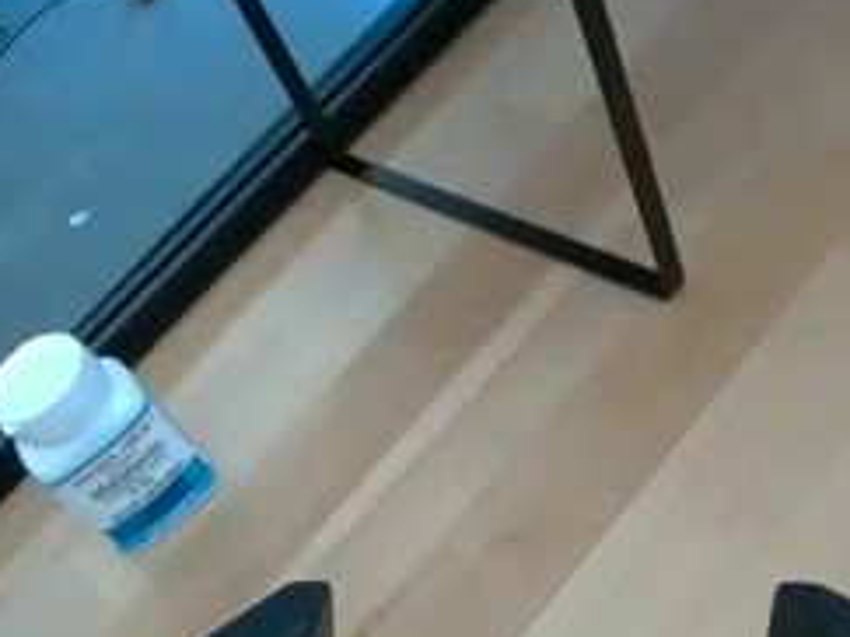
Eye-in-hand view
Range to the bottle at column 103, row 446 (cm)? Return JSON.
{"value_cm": 40.6}

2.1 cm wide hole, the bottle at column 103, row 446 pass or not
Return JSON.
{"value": false}

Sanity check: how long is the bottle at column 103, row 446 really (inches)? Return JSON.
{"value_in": 3.5}

